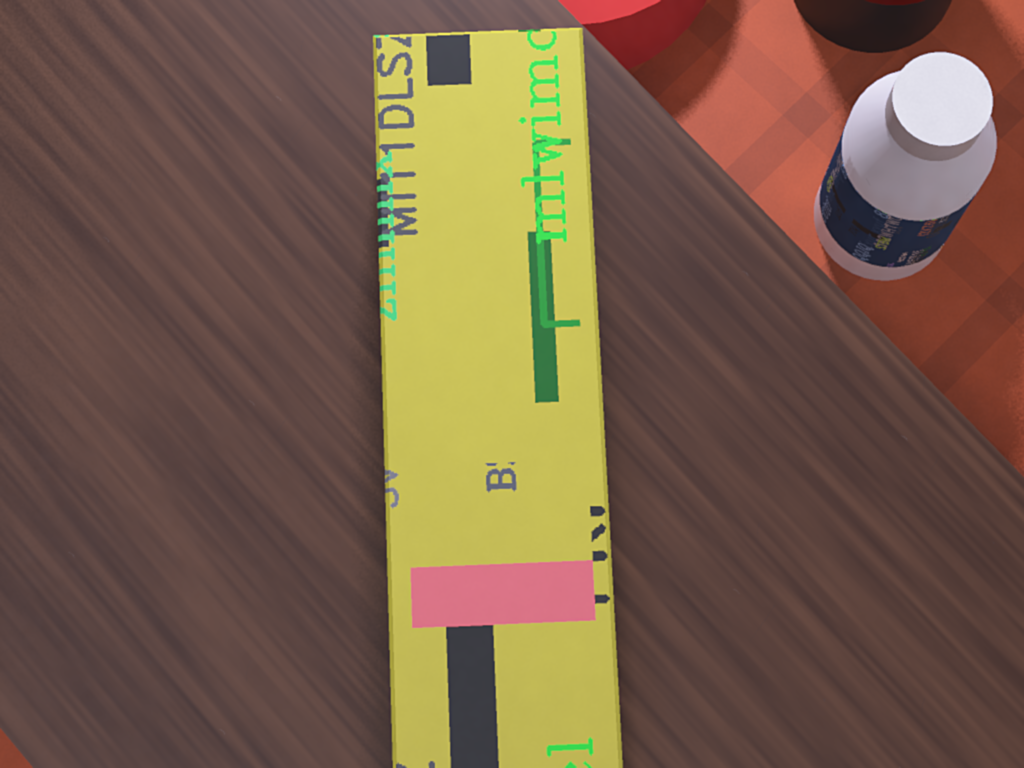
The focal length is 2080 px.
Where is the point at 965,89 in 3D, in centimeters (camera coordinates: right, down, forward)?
(13.6, -8.8, 62.5)

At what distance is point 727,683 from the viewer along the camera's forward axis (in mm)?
438

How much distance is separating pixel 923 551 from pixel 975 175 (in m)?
0.232

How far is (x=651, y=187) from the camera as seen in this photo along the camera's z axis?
466mm

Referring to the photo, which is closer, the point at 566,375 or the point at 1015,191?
the point at 566,375

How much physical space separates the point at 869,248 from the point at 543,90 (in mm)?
287

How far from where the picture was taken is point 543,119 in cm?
42.9

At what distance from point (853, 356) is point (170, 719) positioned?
0.545 ft

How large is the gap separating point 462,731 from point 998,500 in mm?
132

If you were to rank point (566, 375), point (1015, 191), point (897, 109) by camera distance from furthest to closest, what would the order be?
point (1015, 191), point (897, 109), point (566, 375)

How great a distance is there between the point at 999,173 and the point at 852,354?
299mm

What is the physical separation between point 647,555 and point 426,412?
64 mm

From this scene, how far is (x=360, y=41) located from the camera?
47.5 centimetres

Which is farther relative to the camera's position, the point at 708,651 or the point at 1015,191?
the point at 1015,191

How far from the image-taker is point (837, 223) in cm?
69.7

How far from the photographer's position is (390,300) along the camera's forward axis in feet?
1.374

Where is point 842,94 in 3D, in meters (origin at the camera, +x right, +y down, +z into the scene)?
(0.117, -0.103, 0.739)

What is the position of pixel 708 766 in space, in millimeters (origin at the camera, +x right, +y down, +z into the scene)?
(41, 80, 434)

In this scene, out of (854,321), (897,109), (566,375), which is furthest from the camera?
(897,109)

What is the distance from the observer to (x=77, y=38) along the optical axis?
1.558 feet

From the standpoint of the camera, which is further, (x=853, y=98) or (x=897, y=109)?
(x=853, y=98)

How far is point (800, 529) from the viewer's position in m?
0.446

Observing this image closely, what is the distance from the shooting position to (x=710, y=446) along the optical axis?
1.480ft
